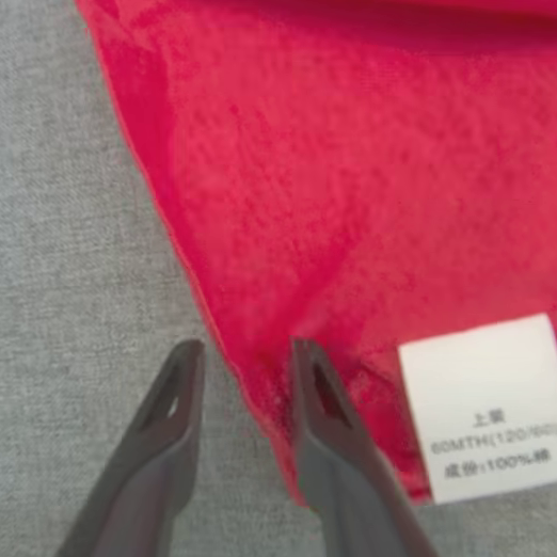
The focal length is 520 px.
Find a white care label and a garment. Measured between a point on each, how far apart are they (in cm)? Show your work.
White care label: at (487, 390), depth ≈ 9.2 cm
Garment: at (459, 144), depth ≈ 10.4 cm
Difference in the image plane ≈ 4.8 cm
Depth difference = 10.4 - 9.2 = 1.2 cm
Straight-line distance = sqrt(difference in the image plane^2 + depth difference^2) = sqrt(4.8^2 + 1.2^2) = 4.9 cm
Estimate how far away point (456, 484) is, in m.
0.096
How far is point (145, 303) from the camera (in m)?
0.124
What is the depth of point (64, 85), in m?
0.130
